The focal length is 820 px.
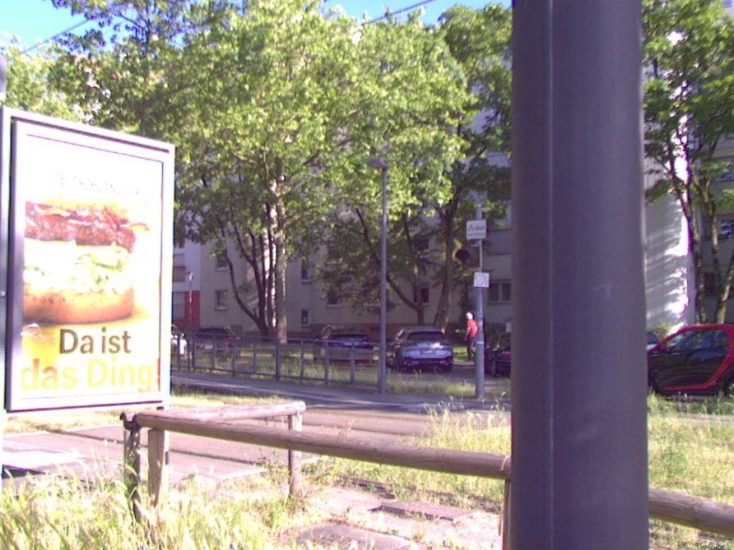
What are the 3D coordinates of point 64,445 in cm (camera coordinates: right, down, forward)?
(-350, 191, 911)

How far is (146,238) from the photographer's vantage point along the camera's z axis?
602cm

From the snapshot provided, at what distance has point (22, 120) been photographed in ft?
17.3

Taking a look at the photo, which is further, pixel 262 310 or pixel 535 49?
pixel 262 310

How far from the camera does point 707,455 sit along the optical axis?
28.8 ft

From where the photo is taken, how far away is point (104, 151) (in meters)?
5.75

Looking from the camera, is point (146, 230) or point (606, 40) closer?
point (606, 40)

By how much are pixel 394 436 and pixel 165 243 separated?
5.06 m

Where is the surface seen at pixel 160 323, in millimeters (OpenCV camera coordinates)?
(-1557, 354, 6039)

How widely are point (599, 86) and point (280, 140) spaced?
96.1ft

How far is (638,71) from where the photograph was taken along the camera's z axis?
6.63ft

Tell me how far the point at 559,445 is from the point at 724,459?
78.1 inches

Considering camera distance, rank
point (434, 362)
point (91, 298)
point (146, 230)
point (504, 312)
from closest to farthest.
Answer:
point (91, 298)
point (146, 230)
point (434, 362)
point (504, 312)

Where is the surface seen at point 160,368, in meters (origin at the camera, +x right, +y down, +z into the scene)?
(-1.55, 0.68, 5.98)

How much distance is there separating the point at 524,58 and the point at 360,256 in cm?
3925

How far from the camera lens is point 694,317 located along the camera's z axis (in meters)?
40.5

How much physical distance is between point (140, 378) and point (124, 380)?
0.52ft

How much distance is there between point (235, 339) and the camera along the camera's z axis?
62.3 ft

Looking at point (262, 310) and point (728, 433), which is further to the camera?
point (262, 310)

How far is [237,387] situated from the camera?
1698 centimetres

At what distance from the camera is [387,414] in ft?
43.7

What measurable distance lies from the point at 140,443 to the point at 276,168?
2217 centimetres

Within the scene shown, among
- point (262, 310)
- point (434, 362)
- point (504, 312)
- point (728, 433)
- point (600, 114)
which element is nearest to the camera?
point (600, 114)
